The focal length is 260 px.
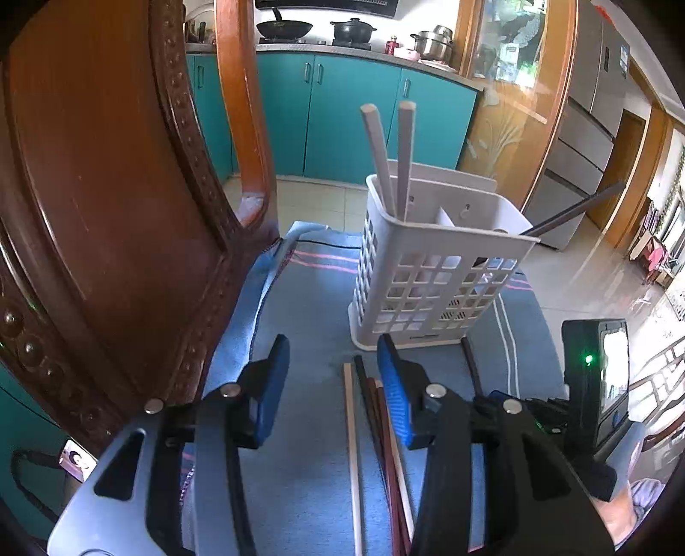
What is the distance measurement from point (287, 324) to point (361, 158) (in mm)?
1276

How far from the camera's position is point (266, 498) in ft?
0.484

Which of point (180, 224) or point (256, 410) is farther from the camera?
point (180, 224)

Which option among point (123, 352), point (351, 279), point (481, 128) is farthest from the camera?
point (481, 128)

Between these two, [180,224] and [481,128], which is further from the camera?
[481,128]

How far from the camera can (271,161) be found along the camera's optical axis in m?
0.272

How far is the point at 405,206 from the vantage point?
0.466 ft

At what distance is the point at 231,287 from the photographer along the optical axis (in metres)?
0.211

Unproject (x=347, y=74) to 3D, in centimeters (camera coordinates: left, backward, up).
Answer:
(-7.9, -98.9, 97.4)

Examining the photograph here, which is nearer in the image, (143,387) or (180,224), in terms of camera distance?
(143,387)

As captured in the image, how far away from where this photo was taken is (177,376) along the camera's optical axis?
0.137 metres

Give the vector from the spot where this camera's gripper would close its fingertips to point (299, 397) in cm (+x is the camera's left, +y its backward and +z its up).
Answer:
(2.9, -8.9, -7.4)

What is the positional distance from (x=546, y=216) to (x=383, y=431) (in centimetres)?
177.5

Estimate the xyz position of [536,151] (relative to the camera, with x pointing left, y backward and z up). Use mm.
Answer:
(-763, -670, 467)

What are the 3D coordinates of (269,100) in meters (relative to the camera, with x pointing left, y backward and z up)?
(0.306, -1.082, 0.886)

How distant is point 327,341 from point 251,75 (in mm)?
276

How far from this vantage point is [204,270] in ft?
0.579

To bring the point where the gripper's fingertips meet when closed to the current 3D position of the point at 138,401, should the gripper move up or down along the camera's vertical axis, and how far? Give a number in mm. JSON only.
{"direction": "down", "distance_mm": 32}

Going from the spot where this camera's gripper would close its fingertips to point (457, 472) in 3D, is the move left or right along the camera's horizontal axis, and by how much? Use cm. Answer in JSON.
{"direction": "right", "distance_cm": 2.9}

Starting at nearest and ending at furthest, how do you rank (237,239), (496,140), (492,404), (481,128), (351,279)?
(492,404) → (237,239) → (351,279) → (496,140) → (481,128)

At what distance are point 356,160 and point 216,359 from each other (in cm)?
133.3

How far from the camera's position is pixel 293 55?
3.006 ft

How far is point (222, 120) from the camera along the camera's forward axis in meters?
1.056

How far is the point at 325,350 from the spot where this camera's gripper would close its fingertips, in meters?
0.133

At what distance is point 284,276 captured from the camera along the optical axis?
0.309 meters

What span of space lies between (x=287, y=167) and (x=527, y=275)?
1479 mm
